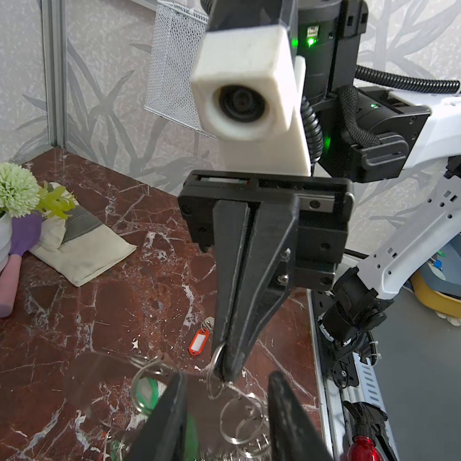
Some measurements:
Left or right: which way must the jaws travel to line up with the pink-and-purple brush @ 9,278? Left, that's it.
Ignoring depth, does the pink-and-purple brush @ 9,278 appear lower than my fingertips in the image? No.
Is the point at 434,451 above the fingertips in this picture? No.
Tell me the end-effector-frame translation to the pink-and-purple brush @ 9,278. Move 12.4 inches left, 5.4 inches down and 10.3 inches forward.
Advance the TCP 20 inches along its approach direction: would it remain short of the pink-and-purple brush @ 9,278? No.
